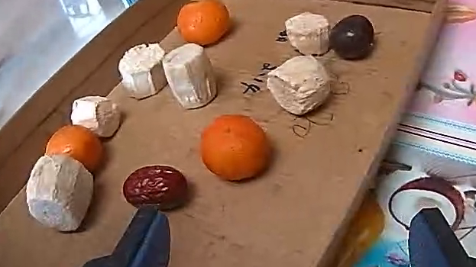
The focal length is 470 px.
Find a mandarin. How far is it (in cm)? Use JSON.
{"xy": [237, 149], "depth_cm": 20.8}
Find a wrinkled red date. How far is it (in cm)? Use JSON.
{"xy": [160, 186], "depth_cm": 20.8}
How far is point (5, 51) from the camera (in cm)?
218.5
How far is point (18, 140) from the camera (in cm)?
25.4
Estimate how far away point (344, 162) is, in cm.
22.0
